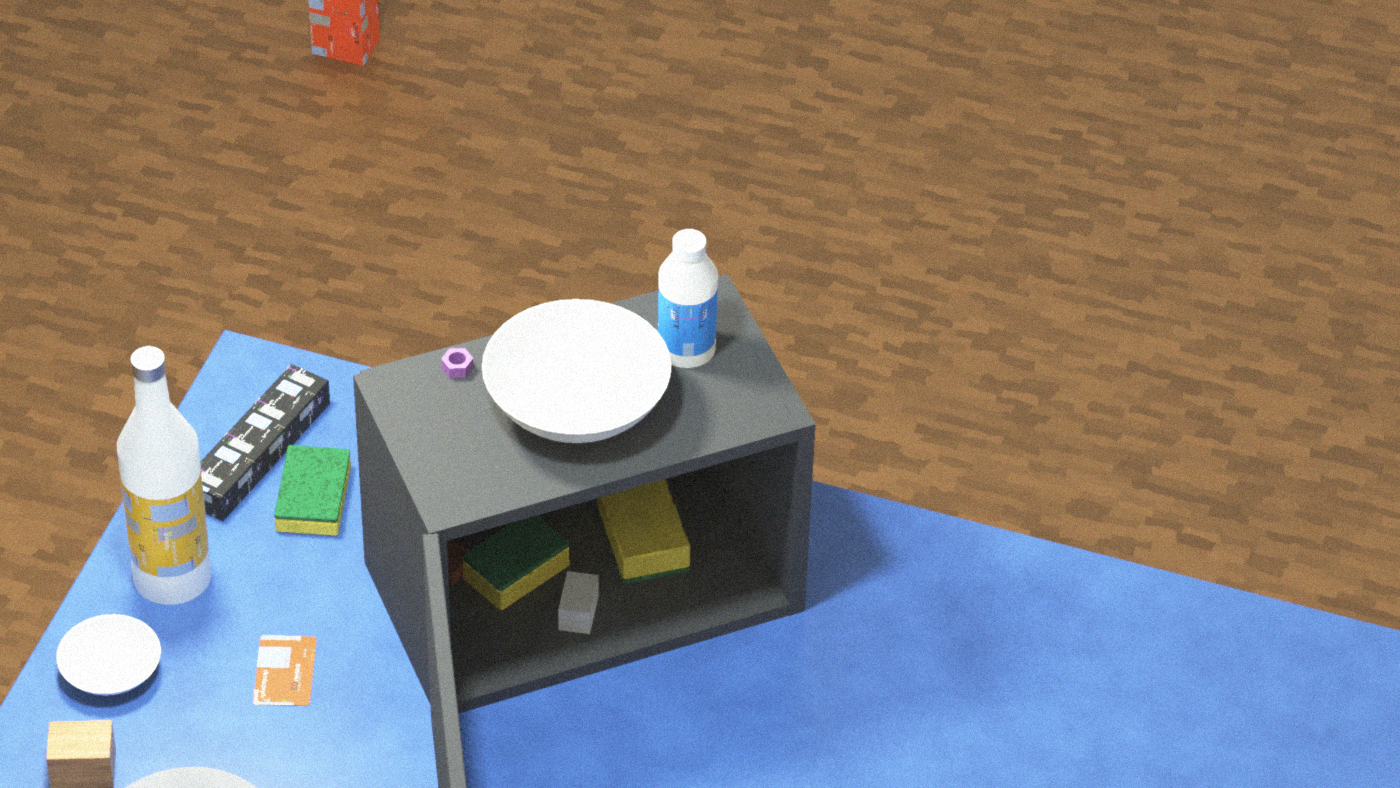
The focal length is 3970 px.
What distance is the bottle near <162, 491> from the camera at? Report lengths in meters.
Maybe 3.73m.

How far is the nut near <454, 358> from me, looking through this camera? Report lengths in meters.
Somewhere near 3.71m.

what depth is the box near <261, 438> at
Report lengths in meters.
Roughly 3.95m.

Need the camera-distance difference: the point at <481, 256> minus the bowl near <108, 654>. Report lengths in meters.
That's about 1.69m.

When you look at this picture and think about how far things are from the camera, which would you say is nearer, the point at <594, 574> or the point at <168, 243>?
The point at <594, 574> is nearer.

